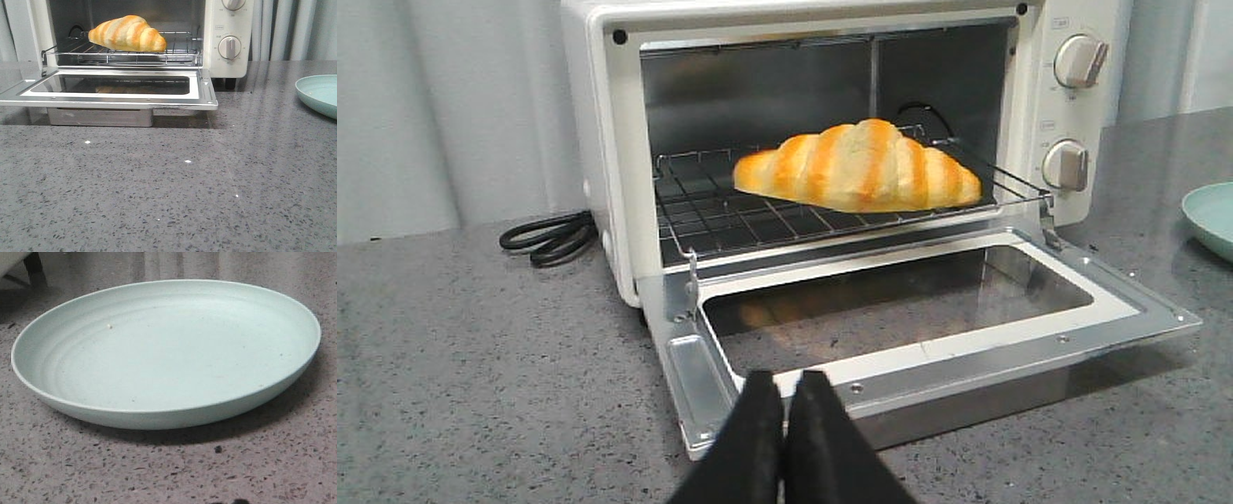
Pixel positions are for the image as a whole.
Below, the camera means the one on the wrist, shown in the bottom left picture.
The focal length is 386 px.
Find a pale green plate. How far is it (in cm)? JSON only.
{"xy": [165, 347], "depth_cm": 29.4}
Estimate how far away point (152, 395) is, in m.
0.243
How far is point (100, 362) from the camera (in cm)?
27.7
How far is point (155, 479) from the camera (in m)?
0.188
